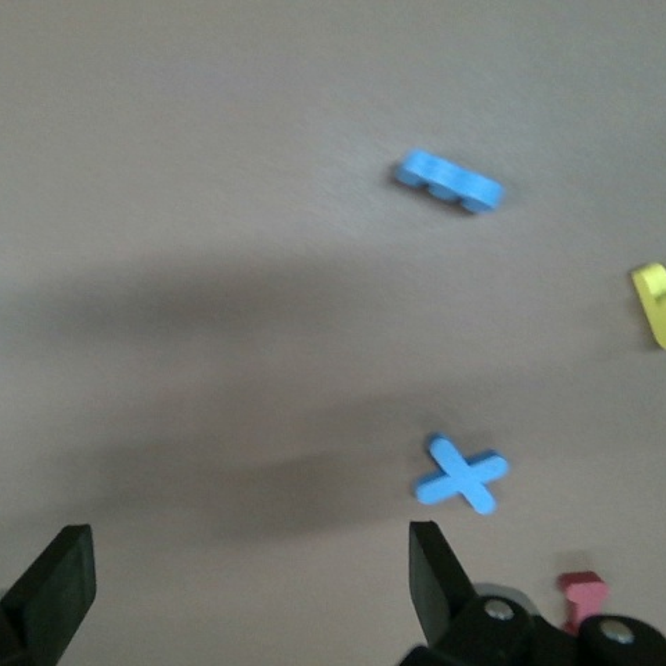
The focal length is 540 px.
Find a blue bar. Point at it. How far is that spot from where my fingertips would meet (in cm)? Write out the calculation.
Where the fingertips would meet: pixel (252, 530), depth: about 16.4 cm
Blue bar: pixel (451, 182), depth: about 18.3 cm
Ahead = object depth - fingertip depth = 18.3 - 16.4 = 1.9 cm
Right of the fingertips: about 6.7 cm
Down from the fingertips: about -11.2 cm
Distance = sqrt(ahead^2 + right^2 + down^2) = sqrt(1.9^2 + 6.7^2 + (-11.2)^2) = 13.2 cm
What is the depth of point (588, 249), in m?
0.21
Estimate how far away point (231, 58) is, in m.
0.20
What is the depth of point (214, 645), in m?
0.24
